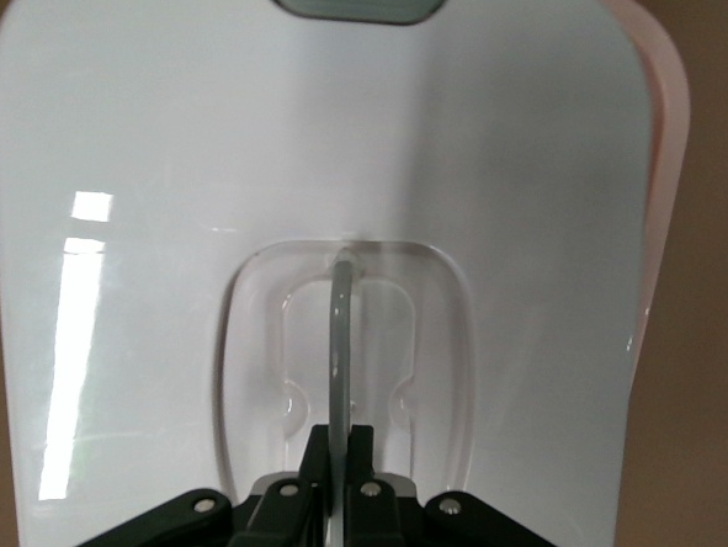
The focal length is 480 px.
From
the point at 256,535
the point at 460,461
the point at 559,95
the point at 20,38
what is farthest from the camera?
the point at 460,461

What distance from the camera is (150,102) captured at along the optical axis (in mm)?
180

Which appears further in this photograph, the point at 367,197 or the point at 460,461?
the point at 460,461

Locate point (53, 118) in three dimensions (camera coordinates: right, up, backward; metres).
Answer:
(-0.113, 0.056, -0.174)

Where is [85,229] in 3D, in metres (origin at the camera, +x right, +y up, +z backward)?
(-0.109, 0.017, -0.187)

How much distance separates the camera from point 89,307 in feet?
0.629

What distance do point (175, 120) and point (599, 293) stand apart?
0.192 metres

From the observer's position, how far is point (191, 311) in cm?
19.9

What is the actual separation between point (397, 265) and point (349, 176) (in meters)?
0.042

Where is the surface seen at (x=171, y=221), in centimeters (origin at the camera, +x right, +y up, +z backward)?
(-7.7, 2.1, -19.2)

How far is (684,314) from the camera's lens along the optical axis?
14.62 inches

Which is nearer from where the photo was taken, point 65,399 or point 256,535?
point 256,535

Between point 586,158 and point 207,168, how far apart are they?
0.157 m

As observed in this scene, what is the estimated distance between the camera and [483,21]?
0.601 feet

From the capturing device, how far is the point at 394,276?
205mm

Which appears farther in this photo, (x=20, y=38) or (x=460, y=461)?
(x=460, y=461)

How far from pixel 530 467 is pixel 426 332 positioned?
0.082 meters

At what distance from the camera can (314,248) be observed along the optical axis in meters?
0.199

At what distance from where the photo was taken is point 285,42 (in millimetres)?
180

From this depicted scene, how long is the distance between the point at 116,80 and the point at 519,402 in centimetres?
21.1

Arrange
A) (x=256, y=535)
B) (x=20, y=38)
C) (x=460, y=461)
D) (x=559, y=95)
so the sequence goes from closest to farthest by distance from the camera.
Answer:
(x=256, y=535) < (x=20, y=38) < (x=559, y=95) < (x=460, y=461)

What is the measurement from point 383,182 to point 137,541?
14.4 cm

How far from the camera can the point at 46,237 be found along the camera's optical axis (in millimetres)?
183
